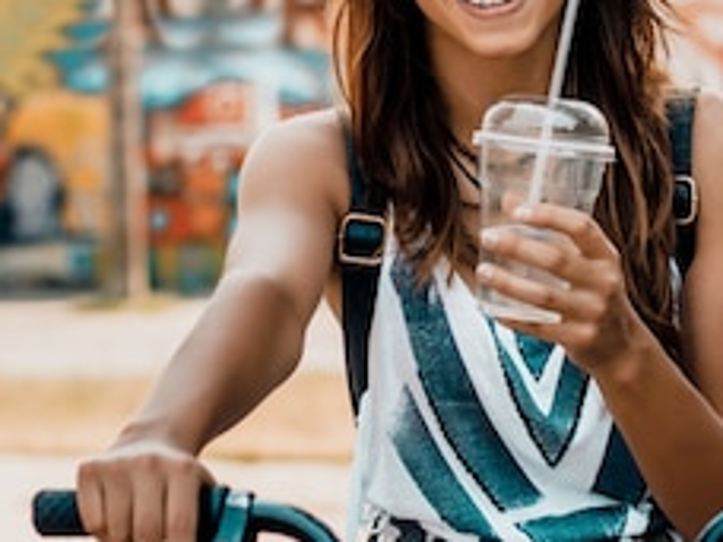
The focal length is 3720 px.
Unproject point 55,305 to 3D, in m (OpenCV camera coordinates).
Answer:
(-3.21, 0.37, 38.91)

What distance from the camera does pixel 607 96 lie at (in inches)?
150

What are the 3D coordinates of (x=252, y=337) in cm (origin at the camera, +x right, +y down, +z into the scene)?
(-10, 6, 355)

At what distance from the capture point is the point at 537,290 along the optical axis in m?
3.17

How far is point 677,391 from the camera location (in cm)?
340

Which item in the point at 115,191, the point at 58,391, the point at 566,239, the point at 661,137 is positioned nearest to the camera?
the point at 566,239

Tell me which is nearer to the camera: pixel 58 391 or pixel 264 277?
pixel 264 277

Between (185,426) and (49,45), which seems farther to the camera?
(49,45)

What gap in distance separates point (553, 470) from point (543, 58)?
1.62 ft

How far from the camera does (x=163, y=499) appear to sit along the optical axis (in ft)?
10.5

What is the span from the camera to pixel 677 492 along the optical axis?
3.49 metres

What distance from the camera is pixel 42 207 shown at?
139ft

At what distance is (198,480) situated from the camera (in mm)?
3210

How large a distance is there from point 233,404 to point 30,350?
2680 cm

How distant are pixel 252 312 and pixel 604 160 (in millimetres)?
514

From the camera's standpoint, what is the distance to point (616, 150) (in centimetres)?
374

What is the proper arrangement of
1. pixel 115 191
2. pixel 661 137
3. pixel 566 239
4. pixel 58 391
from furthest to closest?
1. pixel 115 191
2. pixel 58 391
3. pixel 661 137
4. pixel 566 239

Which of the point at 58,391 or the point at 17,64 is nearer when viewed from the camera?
the point at 58,391

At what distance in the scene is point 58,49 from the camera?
1670 inches

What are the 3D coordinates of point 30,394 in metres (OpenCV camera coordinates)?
(-2.12, 0.79, 23.75)

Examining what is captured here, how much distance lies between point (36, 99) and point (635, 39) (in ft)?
128

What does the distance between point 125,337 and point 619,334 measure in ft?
96.3

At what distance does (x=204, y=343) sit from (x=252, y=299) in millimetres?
96
